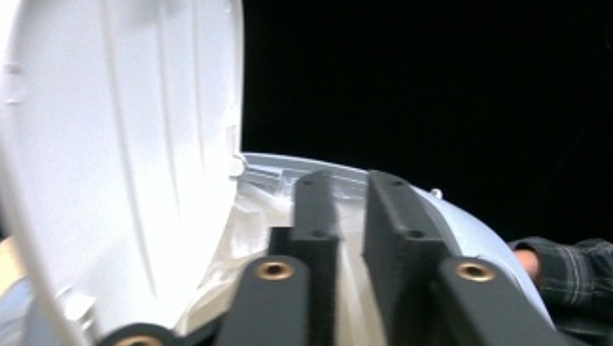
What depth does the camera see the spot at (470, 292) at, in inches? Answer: Roughly 2.5 inches.
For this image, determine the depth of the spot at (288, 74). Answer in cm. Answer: Roughly 128.8 centimeters.
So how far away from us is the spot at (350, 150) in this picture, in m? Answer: Roughly 1.386 meters.
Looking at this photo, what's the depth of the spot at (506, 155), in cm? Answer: Roughly 131.1 centimeters.
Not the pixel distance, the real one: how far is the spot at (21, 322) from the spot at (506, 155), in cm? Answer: Roughly 138.4 centimeters.
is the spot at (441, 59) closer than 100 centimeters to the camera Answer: Nope.
